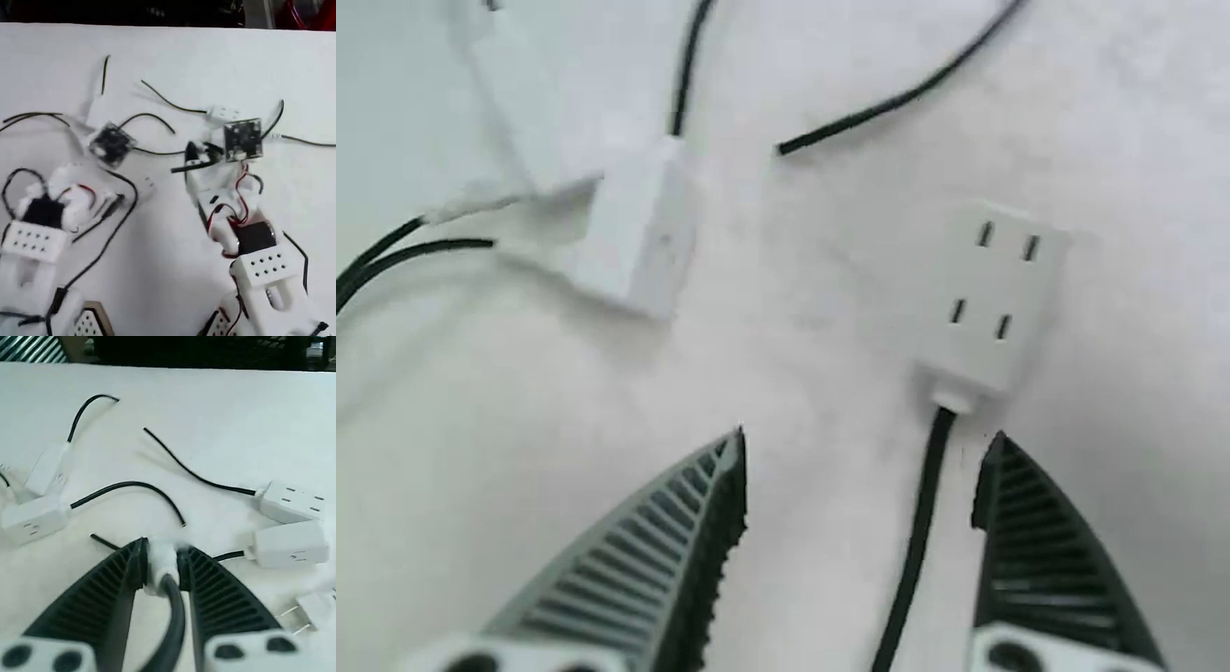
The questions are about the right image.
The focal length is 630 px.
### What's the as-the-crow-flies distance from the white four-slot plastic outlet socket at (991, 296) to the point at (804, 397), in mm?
Around 56 mm.

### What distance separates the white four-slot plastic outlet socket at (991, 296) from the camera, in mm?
Around 161 mm.

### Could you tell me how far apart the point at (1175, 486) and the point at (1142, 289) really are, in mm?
Around 49 mm.

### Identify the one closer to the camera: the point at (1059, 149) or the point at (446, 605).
The point at (1059, 149).

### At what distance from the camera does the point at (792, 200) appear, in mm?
Around 182 mm.

